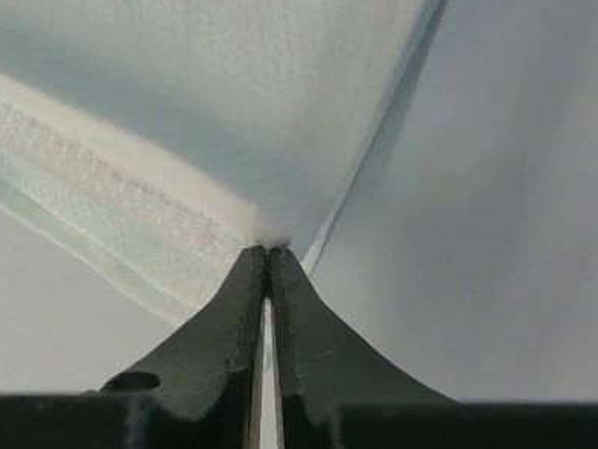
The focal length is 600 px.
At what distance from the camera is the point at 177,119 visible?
214 millimetres

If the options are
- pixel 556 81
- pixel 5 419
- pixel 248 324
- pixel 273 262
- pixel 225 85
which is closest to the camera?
pixel 5 419

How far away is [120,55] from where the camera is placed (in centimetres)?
22.4

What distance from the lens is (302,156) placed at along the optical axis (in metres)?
0.198

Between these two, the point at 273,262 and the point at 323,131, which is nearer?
the point at 273,262

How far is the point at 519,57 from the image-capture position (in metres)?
0.171

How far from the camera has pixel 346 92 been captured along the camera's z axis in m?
0.192

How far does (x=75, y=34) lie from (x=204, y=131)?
0.072 meters

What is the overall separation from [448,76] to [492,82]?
0.013 m

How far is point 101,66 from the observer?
22.7 centimetres

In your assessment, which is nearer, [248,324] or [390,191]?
[248,324]

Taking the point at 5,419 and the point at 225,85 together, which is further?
the point at 225,85

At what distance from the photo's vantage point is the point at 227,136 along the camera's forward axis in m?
0.207

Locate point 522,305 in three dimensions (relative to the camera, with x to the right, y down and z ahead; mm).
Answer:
(64, 23, 173)

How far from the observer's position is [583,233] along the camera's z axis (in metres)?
0.166

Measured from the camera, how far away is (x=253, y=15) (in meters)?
0.204

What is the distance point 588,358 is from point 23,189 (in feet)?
0.703

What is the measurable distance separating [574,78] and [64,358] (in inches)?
8.47

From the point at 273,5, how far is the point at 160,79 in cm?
4.9

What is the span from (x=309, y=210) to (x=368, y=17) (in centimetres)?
6.3

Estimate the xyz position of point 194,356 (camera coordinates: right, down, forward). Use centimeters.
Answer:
(-1.5, 1.8, 8.1)

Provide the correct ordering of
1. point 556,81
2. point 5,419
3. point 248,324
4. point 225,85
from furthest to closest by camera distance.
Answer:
1. point 225,85
2. point 556,81
3. point 248,324
4. point 5,419

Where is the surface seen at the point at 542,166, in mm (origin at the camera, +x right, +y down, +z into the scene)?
(67, -16, 169)
